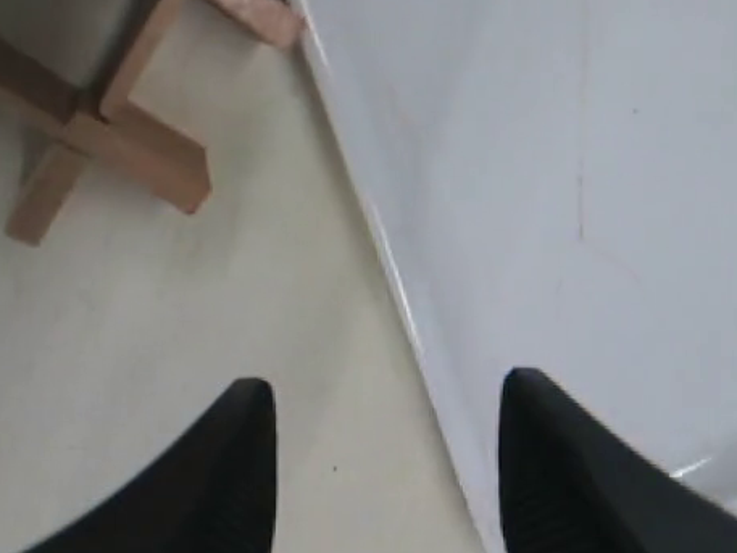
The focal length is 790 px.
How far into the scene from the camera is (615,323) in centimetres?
20.0

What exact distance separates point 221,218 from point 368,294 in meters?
0.038

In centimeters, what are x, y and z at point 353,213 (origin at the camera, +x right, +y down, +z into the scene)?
(-0.3, -1.4, 17.2)

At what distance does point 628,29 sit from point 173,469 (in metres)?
0.136

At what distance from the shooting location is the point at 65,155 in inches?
5.12

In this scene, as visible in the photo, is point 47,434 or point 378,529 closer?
point 47,434

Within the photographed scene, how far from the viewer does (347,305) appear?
7.11 inches

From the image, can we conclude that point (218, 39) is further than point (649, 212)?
No

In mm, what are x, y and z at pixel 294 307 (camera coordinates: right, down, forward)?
(-17, 7, 177)

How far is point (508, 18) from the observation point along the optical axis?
0.163m

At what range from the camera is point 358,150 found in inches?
6.44

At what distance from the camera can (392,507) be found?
0.671ft

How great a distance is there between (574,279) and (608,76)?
4.8 centimetres

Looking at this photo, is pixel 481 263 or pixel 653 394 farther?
pixel 653 394

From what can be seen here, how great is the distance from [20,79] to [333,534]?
0.428 ft

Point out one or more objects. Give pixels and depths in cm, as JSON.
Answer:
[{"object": "tray", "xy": [616, 134], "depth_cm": 18.0}, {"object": "puzzle", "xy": [89, 121], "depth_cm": 12.9}]

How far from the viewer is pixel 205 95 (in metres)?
0.155

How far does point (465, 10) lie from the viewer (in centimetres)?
16.0
